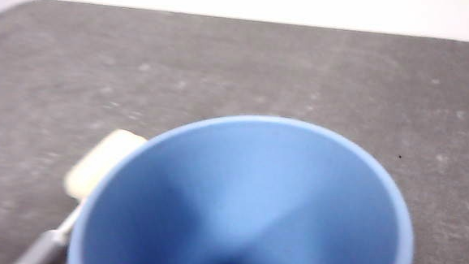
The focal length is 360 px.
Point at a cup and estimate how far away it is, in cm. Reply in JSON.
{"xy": [240, 230], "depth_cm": 12.8}
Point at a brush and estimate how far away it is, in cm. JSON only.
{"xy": [52, 236], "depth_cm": 30.9}
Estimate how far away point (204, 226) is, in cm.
12.3
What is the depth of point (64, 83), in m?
0.523
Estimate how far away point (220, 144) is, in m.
0.110
